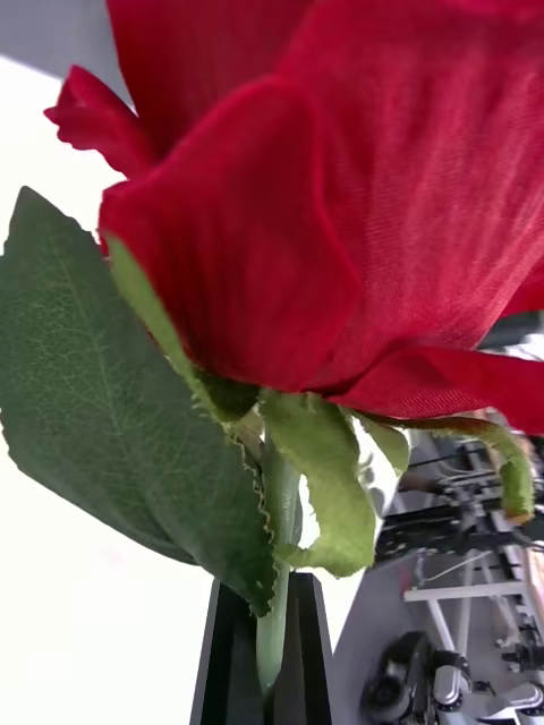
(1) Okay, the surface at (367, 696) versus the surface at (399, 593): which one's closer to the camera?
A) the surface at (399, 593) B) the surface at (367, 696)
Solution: B
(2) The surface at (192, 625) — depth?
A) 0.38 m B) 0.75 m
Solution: A
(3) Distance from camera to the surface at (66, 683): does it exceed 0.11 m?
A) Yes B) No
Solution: A
